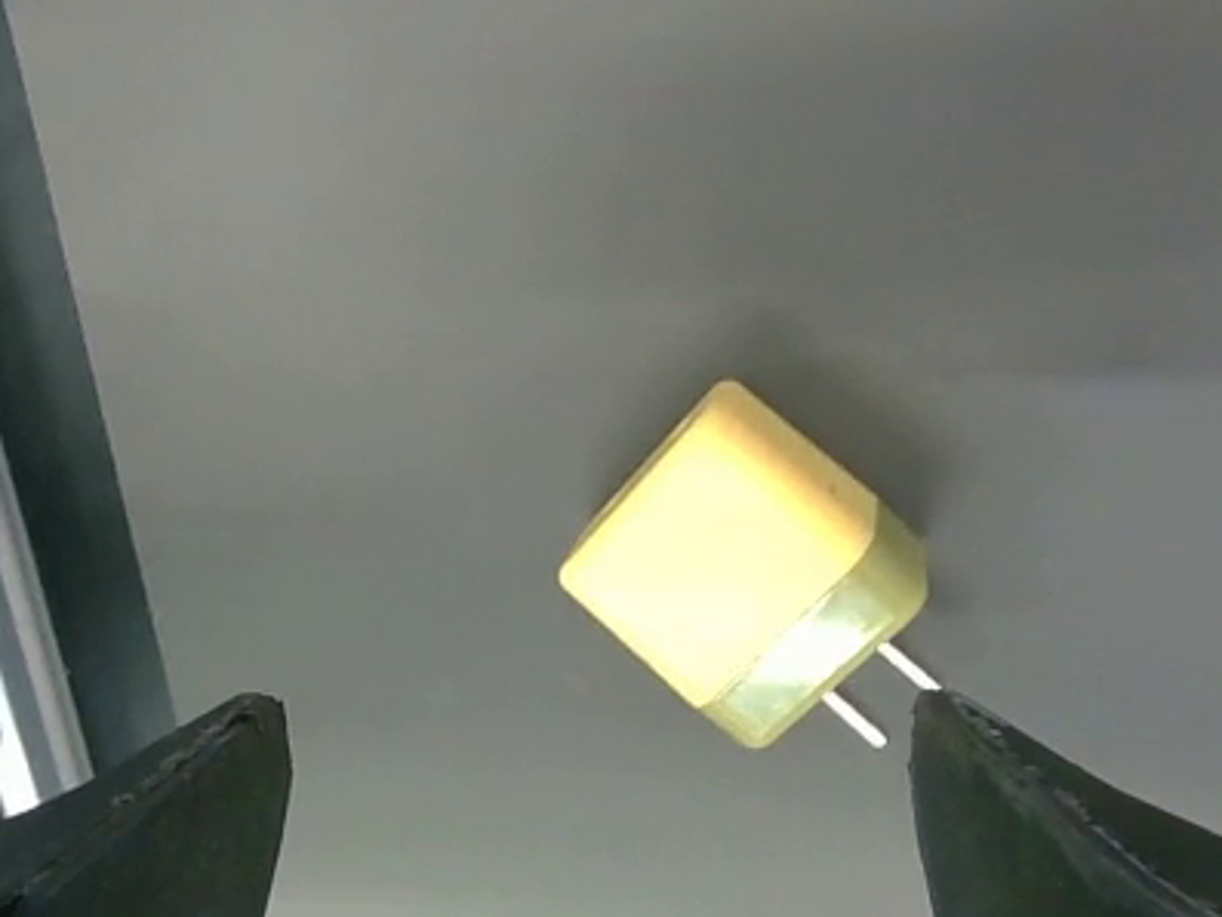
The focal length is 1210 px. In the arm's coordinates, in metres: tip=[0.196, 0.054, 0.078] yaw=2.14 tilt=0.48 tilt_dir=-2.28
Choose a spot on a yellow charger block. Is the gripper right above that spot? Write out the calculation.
Yellow charger block: at (743, 564)
Where the gripper would land: (637, 581)
Gap right in the image ≈ 0.016 m
Gap up in the image ≈ 0.004 m
Image right, in the arm's axes = (cos(yaw), sin(yaw)) = (cos(2.14), sin(2.14)) = (-0.539, 0.842)
Image up, in the arm's axes = (-sin(yaw), cos(yaw)) = (-0.842, -0.539)
Move = gap right × image right + gap up × image up = 0.016 × (-0.539, 0.842) + 0.004 × (-0.842, -0.539) = (-0.012, 0.011) m
Target = tip + move = (0.196, 0.054) + (-0.012, 0.011) = (0.184, 0.065) m
Distance to move = √((-0.012)² + 0.011²) = 0.016 m
Lined up (within 0.02 m)? 0.016 < 0.02, so yes
